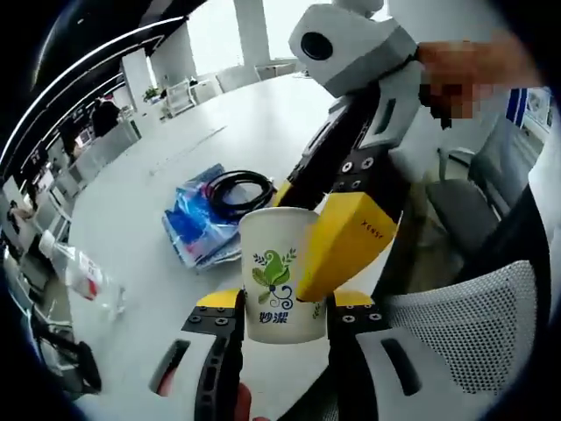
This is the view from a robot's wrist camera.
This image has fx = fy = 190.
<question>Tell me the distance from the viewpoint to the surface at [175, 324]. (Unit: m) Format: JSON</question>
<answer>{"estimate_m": 0.170}</answer>
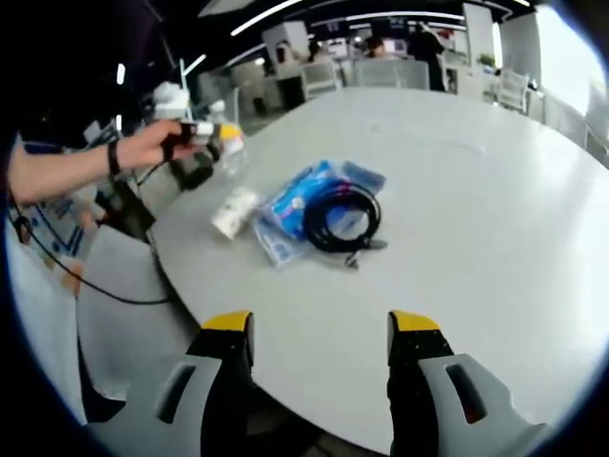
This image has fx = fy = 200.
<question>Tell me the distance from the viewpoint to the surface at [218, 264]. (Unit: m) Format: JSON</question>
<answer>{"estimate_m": 0.296}</answer>
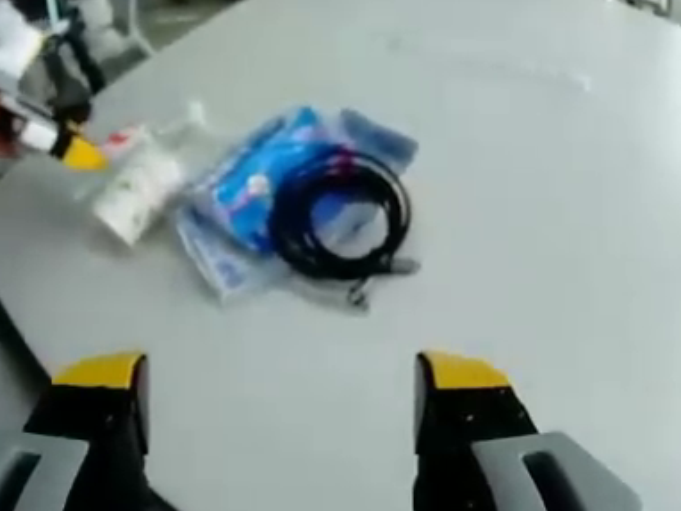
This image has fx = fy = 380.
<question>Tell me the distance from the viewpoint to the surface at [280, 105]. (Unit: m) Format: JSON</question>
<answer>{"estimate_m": 0.415}</answer>
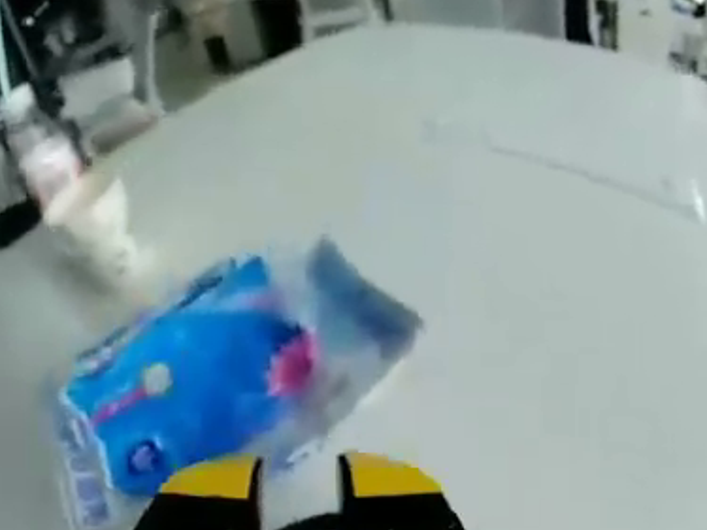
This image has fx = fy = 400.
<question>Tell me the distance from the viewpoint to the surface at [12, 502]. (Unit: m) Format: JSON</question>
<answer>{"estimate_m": 0.143}</answer>
